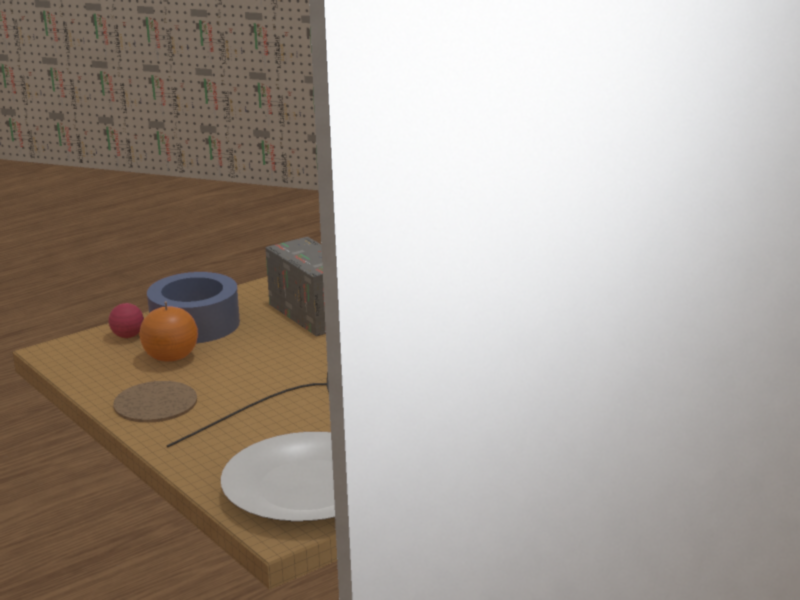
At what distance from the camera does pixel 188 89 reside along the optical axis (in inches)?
197.96

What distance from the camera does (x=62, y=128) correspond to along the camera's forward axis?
5268 millimetres

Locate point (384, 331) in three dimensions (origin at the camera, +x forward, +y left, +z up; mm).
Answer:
(1124, 12, -24)

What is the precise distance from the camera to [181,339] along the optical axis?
5.558 ft

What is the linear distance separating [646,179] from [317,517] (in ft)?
1.440

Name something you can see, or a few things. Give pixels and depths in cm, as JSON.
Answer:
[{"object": "coaster", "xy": [155, 401], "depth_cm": 162.4}]

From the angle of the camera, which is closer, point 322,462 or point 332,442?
point 332,442

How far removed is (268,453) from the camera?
1496 mm

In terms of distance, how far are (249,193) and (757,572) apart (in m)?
3.619

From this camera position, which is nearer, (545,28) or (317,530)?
(545,28)

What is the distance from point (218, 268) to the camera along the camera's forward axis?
4389 mm

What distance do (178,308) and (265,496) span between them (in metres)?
0.362

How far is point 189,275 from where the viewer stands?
1.839 metres

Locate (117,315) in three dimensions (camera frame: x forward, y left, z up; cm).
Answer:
(176.3, 34.0, -1.9)

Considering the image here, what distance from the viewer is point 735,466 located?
1465mm

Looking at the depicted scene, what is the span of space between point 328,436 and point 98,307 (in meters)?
2.744

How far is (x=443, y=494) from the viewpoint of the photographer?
1.221 meters
